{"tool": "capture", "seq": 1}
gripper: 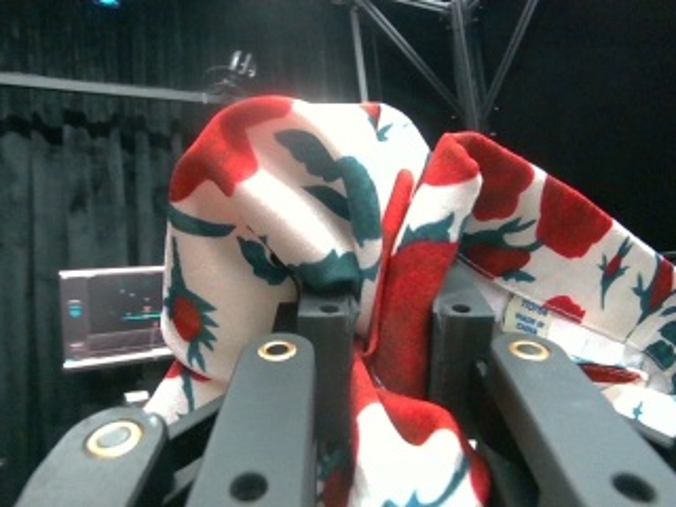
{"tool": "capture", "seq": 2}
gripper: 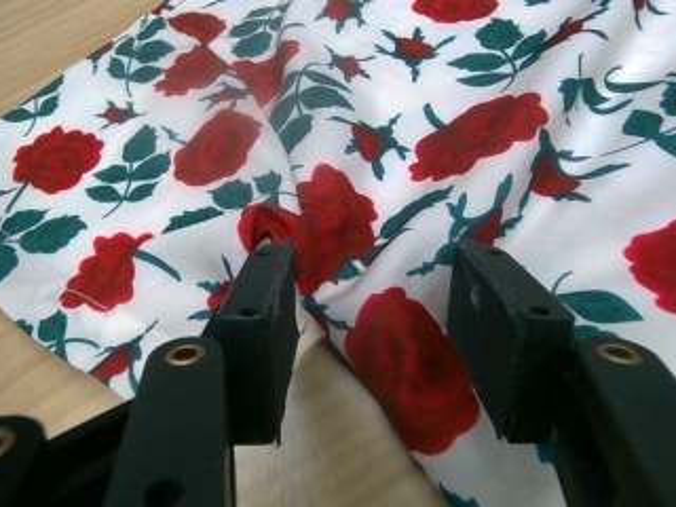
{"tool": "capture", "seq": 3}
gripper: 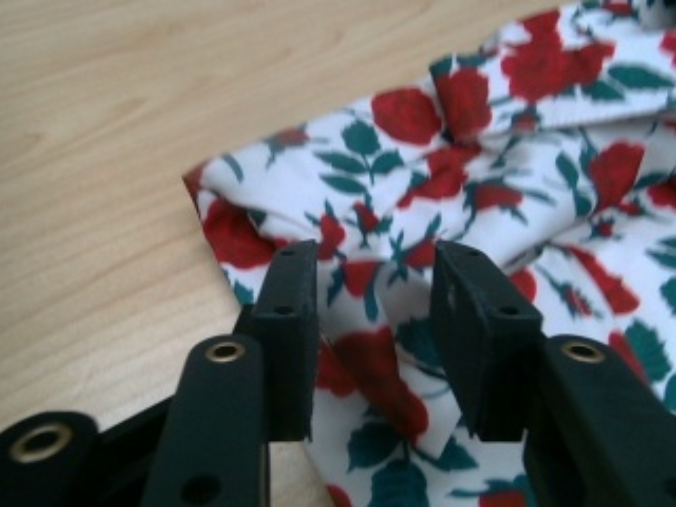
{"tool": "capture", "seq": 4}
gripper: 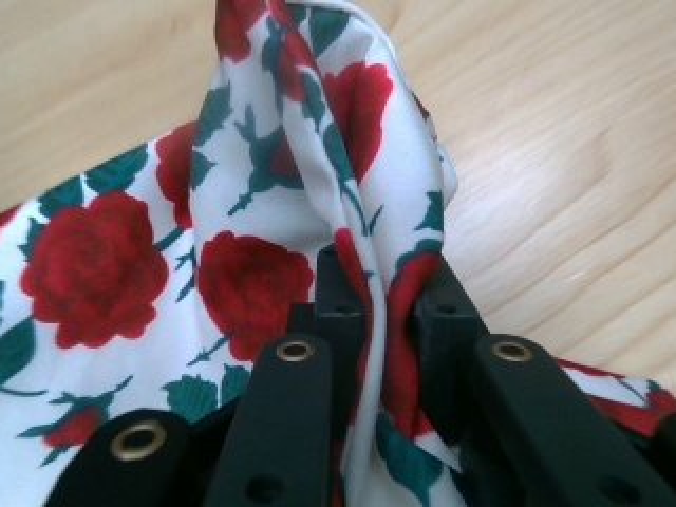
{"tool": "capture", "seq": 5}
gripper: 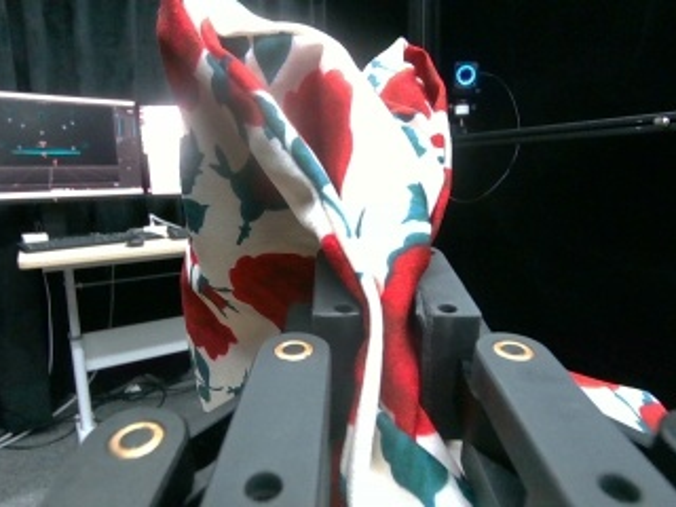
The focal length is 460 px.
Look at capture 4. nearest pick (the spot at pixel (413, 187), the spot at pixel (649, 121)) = spot at pixel (413, 187)
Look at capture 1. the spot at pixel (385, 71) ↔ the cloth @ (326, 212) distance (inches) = 66
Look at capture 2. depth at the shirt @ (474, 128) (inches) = 6
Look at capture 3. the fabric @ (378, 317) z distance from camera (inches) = 5
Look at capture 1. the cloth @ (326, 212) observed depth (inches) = 4
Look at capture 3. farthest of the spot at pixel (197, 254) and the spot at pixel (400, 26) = spot at pixel (400, 26)
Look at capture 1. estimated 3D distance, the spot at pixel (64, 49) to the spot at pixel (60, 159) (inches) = 18
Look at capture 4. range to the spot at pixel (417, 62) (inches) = 7
